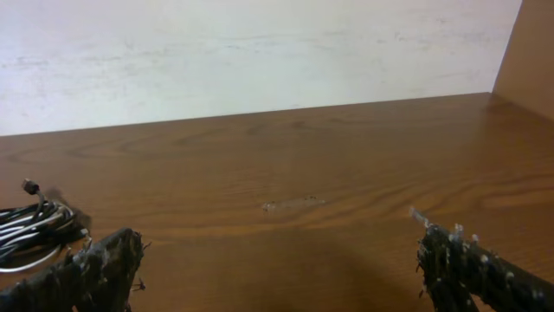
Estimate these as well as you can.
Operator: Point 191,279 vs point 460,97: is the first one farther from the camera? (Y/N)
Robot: N.
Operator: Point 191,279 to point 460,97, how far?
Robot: 651 mm.
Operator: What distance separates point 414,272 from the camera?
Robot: 267 mm.
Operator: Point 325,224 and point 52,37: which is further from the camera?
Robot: Point 52,37.
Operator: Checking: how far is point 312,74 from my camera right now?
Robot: 581 mm.
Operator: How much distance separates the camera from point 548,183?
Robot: 363 mm.
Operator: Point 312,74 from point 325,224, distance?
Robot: 354 mm.
